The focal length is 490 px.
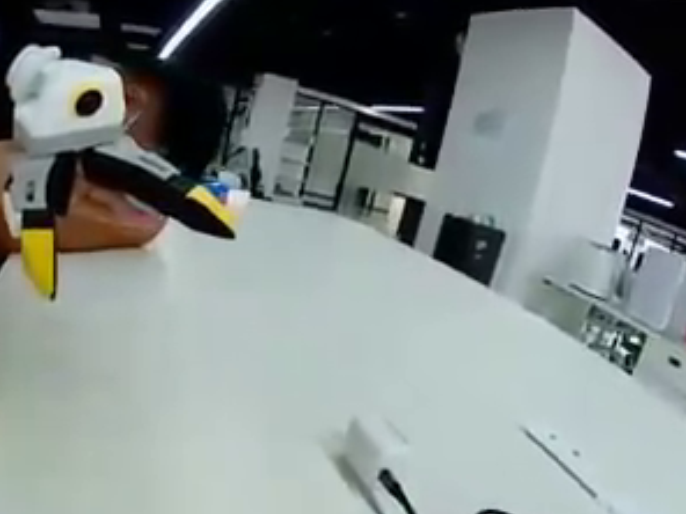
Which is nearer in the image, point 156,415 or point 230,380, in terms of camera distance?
point 156,415

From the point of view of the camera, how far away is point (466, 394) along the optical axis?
0.56 metres

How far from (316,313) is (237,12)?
4988 mm

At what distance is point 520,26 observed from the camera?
311.4 cm

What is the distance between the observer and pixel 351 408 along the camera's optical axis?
0.44 metres

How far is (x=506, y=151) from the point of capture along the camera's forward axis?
122.99 inches

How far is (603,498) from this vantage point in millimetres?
392

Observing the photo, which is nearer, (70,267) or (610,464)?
(610,464)

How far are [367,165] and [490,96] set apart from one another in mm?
3048

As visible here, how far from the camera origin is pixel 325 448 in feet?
1.18

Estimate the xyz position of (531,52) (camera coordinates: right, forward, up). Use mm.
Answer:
(1332, 3014, 1470)

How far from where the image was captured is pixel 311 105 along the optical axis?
642.0 centimetres

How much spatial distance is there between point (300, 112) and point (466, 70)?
3.26m

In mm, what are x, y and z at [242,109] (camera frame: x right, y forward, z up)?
(-1224, 6135, 1969)

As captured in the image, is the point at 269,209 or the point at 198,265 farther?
the point at 269,209

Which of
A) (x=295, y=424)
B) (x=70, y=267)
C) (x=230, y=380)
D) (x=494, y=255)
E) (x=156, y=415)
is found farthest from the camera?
(x=494, y=255)

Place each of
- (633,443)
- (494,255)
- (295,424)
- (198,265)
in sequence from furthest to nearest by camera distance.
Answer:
1. (494,255)
2. (198,265)
3. (633,443)
4. (295,424)

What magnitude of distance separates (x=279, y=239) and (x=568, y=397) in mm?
796

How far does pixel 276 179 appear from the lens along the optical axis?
6.47 m

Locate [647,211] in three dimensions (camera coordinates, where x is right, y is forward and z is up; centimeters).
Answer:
(399.9, 552.6, 83.4)

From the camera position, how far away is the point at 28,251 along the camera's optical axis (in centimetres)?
26.2

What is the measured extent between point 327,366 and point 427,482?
19.9 centimetres

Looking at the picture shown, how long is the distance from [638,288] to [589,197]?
100.5cm
